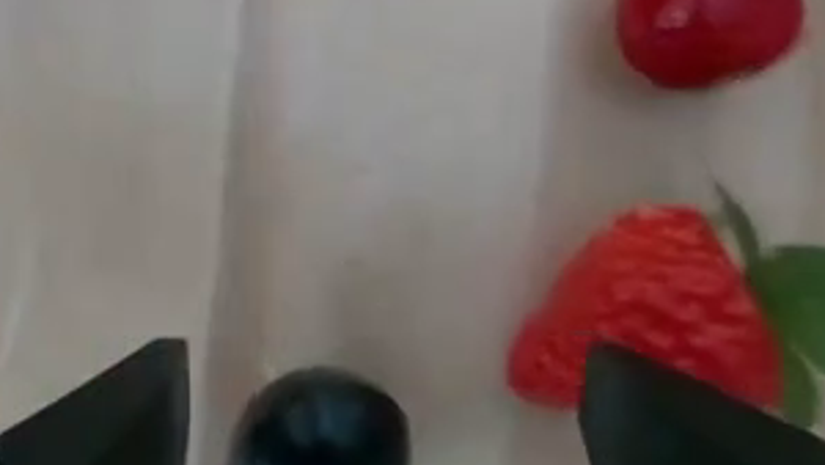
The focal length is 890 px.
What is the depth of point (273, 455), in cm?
11.6
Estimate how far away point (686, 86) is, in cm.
12.6
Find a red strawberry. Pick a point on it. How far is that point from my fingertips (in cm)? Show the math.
Where the fingertips would meet: at (389, 379), depth ≈ 11.0 cm
Red strawberry: at (650, 295), depth ≈ 11.1 cm
Forward = object depth - fingertip depth = 11.1 - 11.0 = 0.1 cm
Right of the fingertips ≈ 3.3 cm
Down from the fingertips ≈ -1.0 cm
Total distance = sqrt(forward^2 + right^2 + down^2) = sqrt(0.1^2 + 3.3^2 + (-1.0)^2) = 3.4 cm
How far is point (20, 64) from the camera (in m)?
0.12
